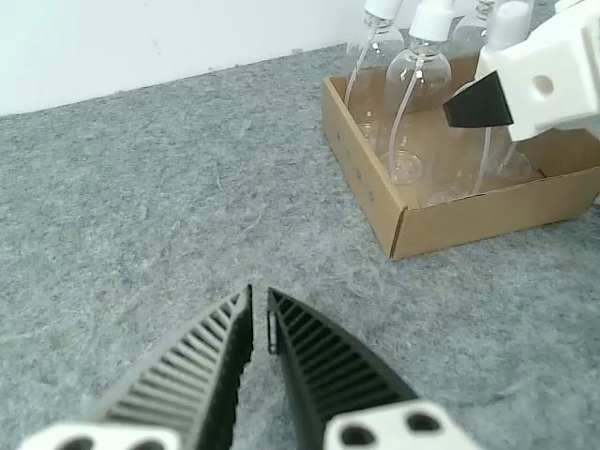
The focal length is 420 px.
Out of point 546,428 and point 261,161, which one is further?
point 261,161

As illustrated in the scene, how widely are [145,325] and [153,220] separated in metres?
0.075

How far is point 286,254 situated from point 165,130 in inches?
6.52

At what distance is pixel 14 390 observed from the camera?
21.6 centimetres

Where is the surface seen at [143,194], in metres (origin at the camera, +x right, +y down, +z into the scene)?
(-0.109, -0.024, 0.297)

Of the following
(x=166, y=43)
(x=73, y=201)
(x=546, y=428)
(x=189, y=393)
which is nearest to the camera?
(x=189, y=393)

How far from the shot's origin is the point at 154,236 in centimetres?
26.9

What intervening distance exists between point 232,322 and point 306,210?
0.175 meters

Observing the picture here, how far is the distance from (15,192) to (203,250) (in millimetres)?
163

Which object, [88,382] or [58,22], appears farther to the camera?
[58,22]

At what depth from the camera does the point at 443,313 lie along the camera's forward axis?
230 mm

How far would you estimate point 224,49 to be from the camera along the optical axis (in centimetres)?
44.5

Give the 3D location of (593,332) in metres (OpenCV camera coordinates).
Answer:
(0.153, 0.054, 0.220)

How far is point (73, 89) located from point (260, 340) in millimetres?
334

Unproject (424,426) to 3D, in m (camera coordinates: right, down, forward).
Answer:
(0.022, 0.035, 0.075)

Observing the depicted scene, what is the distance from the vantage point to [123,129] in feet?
1.156

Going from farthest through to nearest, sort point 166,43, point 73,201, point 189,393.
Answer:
1. point 166,43
2. point 73,201
3. point 189,393

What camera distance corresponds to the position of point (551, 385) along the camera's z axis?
20.6cm

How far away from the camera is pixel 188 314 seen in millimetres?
236

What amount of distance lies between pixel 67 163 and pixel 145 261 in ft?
0.440

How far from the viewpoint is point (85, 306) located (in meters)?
0.243

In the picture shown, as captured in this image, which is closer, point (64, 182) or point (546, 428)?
point (546, 428)

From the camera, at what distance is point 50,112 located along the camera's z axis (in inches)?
14.82
